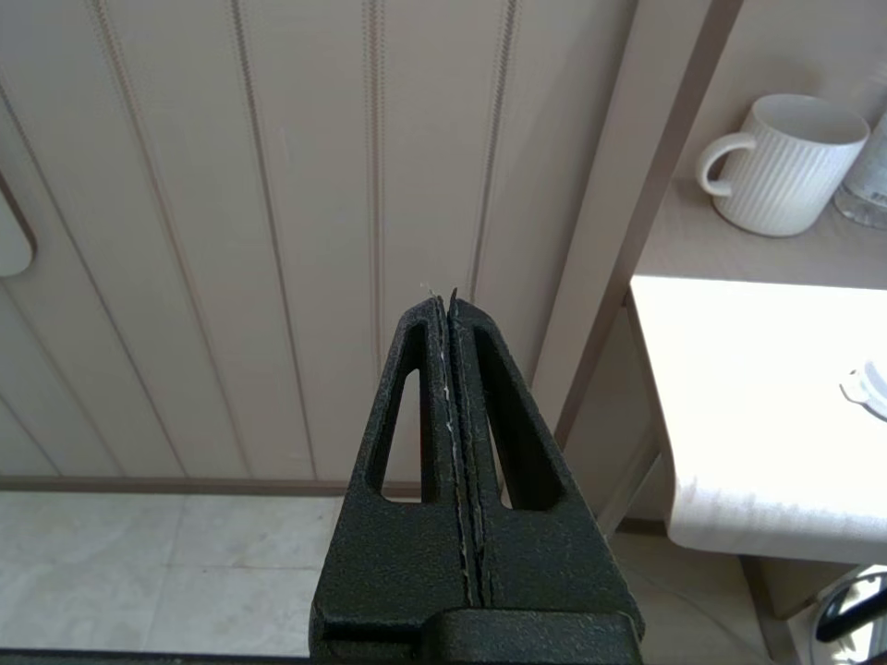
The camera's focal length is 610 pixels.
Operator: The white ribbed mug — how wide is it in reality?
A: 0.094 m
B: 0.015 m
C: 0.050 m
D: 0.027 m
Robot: A
